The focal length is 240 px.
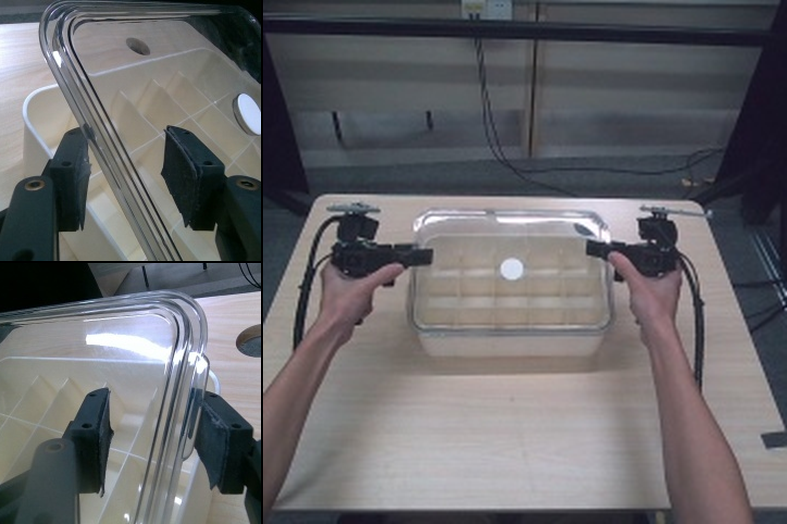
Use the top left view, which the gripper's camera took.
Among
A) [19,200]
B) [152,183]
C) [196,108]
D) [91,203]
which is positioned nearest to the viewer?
[19,200]

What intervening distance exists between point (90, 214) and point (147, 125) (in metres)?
0.129

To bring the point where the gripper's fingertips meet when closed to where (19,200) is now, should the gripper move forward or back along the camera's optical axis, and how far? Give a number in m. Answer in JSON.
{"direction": "back", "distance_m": 0.054}

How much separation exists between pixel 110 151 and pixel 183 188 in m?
0.031

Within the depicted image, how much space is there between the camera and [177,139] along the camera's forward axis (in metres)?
0.093

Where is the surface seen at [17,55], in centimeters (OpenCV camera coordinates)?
(-14.3, -9.4, 28.2)

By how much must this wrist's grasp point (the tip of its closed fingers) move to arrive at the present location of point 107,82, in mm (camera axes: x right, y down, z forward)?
(-19, -52, 103)

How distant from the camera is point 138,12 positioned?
16.4 cm

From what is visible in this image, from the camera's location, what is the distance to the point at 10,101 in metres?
0.236

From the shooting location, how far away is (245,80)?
1.060 feet

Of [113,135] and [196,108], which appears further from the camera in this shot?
[196,108]

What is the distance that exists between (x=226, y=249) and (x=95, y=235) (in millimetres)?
82

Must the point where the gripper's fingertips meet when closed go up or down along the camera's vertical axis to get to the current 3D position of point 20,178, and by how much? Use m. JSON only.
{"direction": "down", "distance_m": 0.034}

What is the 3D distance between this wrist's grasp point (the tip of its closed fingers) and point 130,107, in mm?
130

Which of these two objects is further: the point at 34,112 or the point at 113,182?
the point at 34,112

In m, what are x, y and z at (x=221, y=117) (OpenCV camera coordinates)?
(0.108, -0.015, 0.298)

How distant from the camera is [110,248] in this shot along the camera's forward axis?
12.4 cm

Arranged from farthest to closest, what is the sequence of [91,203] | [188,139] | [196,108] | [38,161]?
[196,108] → [91,203] → [38,161] → [188,139]

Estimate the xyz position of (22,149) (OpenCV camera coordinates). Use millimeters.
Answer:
(-101, 18, 210)

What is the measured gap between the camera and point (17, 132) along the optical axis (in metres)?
0.219

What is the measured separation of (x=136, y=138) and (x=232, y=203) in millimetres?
180

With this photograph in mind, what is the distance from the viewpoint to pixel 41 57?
0.299 metres

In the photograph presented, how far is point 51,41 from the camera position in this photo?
98mm

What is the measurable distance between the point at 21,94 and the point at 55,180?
8.28 inches

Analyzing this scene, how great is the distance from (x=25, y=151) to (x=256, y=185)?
148 mm

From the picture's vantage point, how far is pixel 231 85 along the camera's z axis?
32.2cm

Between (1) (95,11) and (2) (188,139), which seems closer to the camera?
(2) (188,139)
